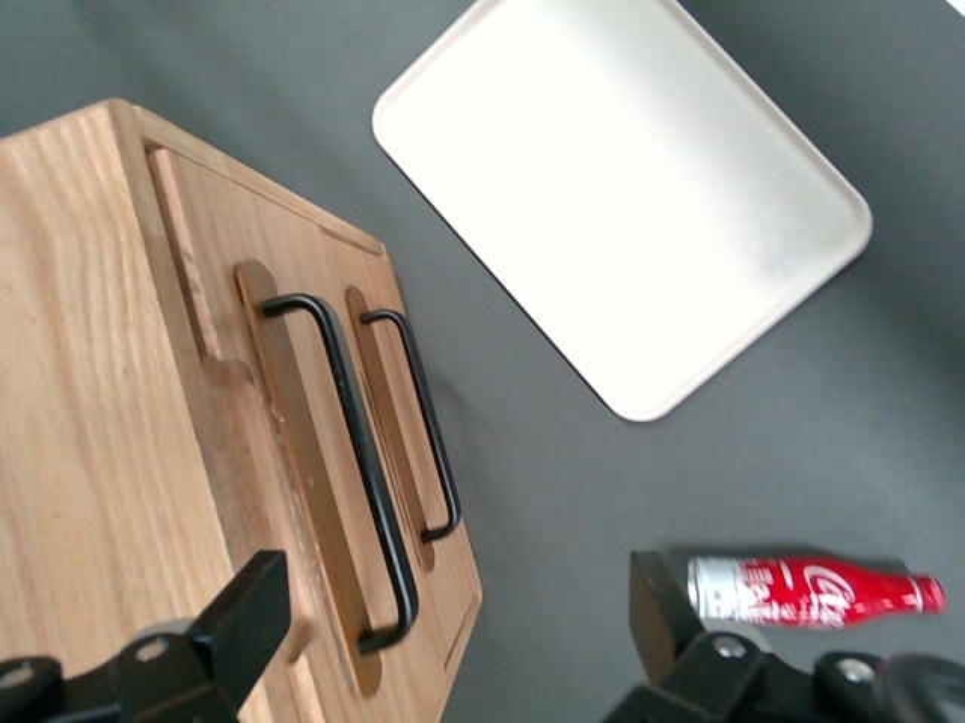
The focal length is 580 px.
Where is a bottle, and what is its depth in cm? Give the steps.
Pixel: (795, 591)
Endpoints: (816, 558), (816, 625)
Size in pixels = 625 - 558 = 67 px
Real size ≈ 5.2 cm
Depth = focal length · real size / size in pixels = 580 · 5.2 / 67 = 45.0 cm
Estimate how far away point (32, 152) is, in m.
0.236
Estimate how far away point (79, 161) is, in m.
0.231
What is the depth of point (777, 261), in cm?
49.5
